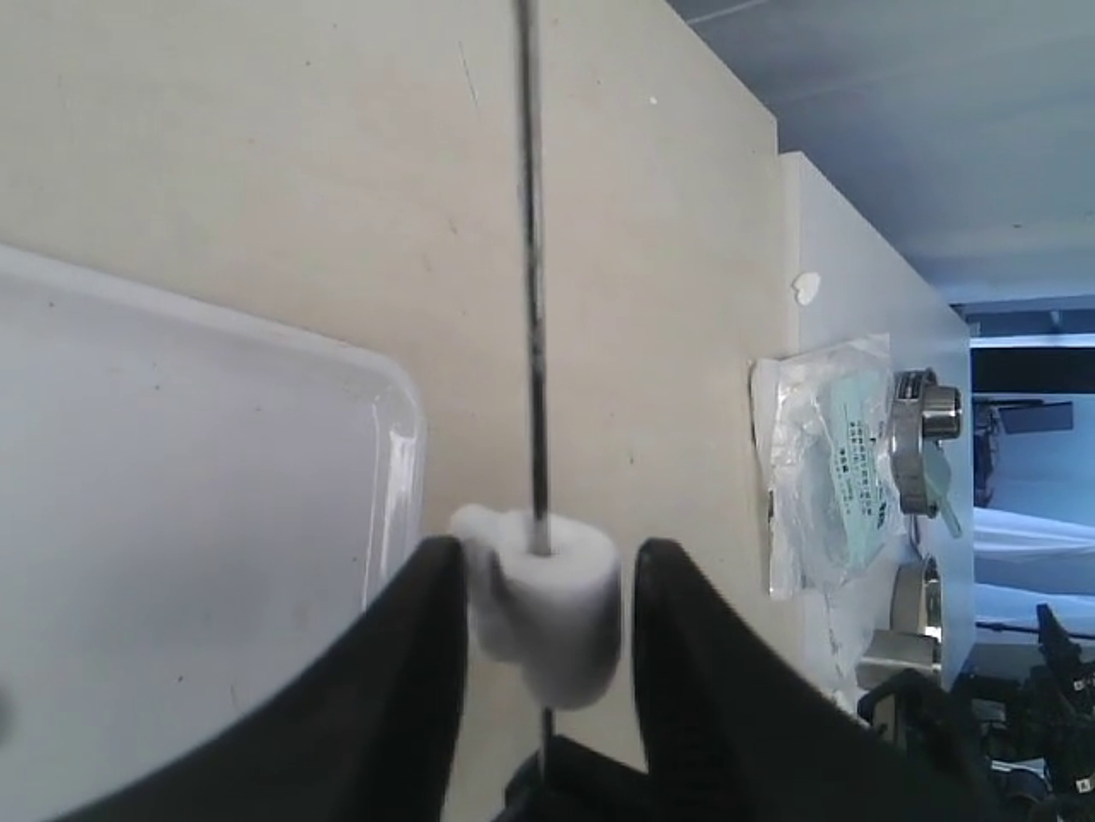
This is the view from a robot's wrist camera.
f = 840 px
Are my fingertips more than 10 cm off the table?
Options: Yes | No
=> Yes
